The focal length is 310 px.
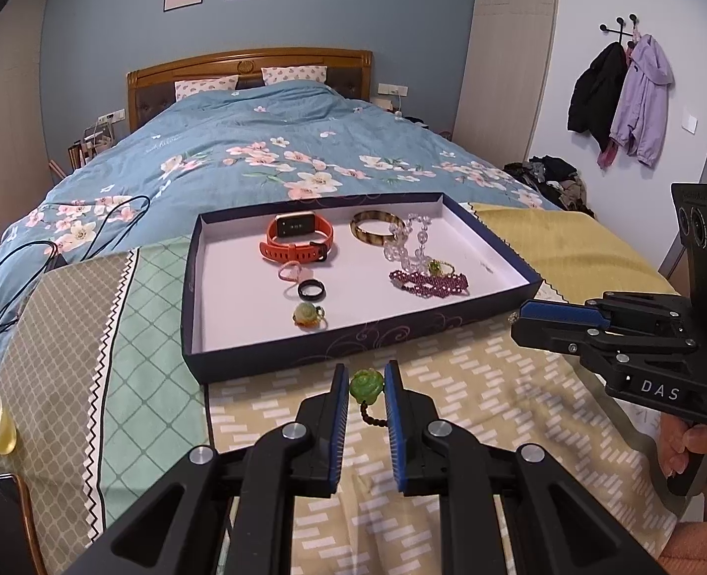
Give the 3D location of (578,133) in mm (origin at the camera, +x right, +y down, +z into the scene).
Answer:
(1330, -933, 1277)

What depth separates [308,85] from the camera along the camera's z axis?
63.23 inches

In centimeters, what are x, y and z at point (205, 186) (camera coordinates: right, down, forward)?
(-28.5, -19.3, 51.4)

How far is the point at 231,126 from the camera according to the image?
978 mm

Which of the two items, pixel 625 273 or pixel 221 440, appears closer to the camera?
pixel 221 440

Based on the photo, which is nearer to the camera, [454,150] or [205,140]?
[205,140]

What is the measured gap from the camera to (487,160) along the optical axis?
2.128 metres

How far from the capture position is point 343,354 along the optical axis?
0.205 meters

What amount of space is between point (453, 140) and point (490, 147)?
513 mm

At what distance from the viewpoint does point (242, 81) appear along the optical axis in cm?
161.8

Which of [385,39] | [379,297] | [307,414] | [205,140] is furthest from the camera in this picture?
[385,39]

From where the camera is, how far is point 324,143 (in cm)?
94.9

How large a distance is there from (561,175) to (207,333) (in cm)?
186.4

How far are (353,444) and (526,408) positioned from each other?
0.407ft

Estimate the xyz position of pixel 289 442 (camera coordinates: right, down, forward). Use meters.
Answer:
(-0.017, 0.040, 0.071)

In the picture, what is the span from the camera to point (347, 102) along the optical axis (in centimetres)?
168.1

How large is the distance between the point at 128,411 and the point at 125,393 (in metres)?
0.015

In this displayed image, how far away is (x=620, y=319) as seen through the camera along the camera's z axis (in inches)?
5.41

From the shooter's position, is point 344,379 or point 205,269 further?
point 205,269

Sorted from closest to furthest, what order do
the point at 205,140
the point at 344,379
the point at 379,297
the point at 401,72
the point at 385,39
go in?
the point at 344,379, the point at 379,297, the point at 205,140, the point at 385,39, the point at 401,72

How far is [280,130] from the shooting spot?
1.018 metres

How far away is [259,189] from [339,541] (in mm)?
533

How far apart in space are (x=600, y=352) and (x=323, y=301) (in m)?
0.199
